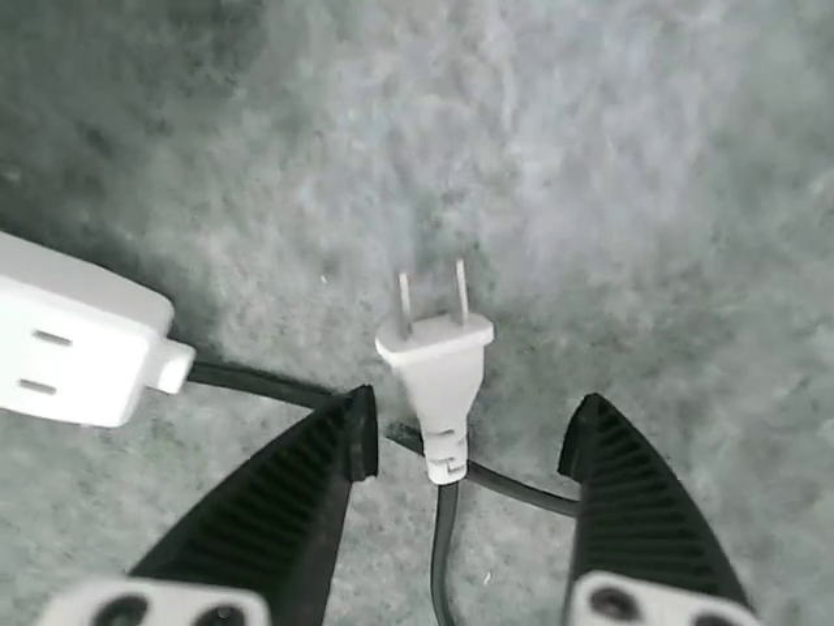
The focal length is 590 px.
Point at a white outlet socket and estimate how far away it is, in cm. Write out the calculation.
Pixel: (72, 350)
Opposite edges: (66, 421), (104, 270)
Span in the image = sqrt((104 - 66)**2 + (421 - 270)**2) = 156 px
Real span ~ 3.4 cm
Depth = focal length * real span / span in the image = 590 * 3.4 / 156 = 12.9 cm
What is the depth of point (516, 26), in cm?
11.8
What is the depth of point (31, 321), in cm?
11.7
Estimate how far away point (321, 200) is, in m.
0.132
